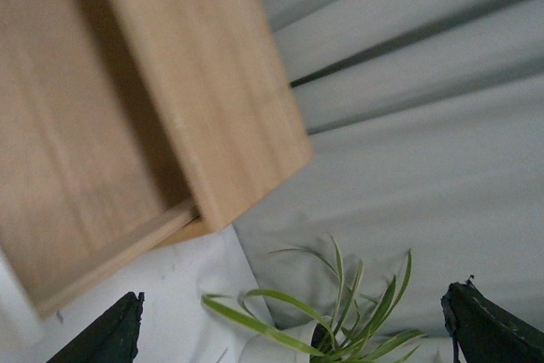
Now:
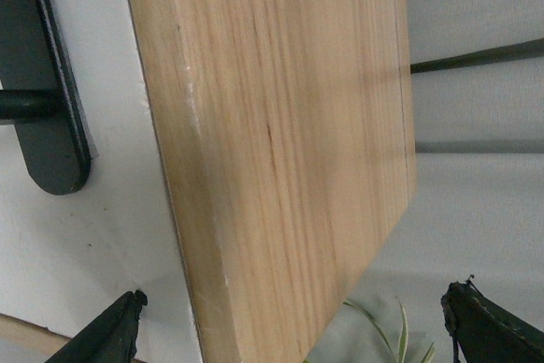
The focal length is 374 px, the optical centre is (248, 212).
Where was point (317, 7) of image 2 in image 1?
[215, 78]
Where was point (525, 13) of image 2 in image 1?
[342, 43]
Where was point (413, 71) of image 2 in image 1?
[295, 85]
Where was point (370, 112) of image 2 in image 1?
[259, 116]
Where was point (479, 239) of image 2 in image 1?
[365, 180]
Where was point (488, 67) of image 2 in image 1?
[335, 75]
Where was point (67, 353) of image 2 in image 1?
on the gripper
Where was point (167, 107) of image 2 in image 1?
[171, 128]
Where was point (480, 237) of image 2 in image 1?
[366, 178]
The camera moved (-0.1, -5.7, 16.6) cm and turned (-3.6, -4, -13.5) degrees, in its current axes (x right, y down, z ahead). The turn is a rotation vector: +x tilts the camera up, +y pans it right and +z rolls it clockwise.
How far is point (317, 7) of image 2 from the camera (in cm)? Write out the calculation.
Same point in image 1: (215, 78)
Lens distortion: small
With the camera's turn undone = (215, 78) rotated by (3.6, 4, 13.5) degrees = (276, 50)
Shift in y = 50 - 7 = 43 px
Pixels from centre = 50 - 212 = -162 px
Depth = (focal length * move down - pixels from centre * move ahead) / shift = (374 * (-5.7) - (-162) * 16.6) / 43 = (-2131.8 - (-2689.2)) / 43 = 557.4 / 43 = 13.0 cm
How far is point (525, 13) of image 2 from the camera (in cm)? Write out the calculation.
Same point in image 1: (342, 43)
Lens distortion: small
With the camera's turn undone = (342, 43) rotated by (3.6, 4, 13.5) degrees = (415, 41)
Shift in x = 415 - 525 = -110 px
Pixels from centre = 415 - 248 = 167 px
Depth = (focal length * move right - pixels from centre * move ahead) / shift = (374 * (-0.1) - 167 * 16.6) / (-110) = (-37.4 - 2772.2) / (-110) = -2809.6 / (-110) = 25.5 cm
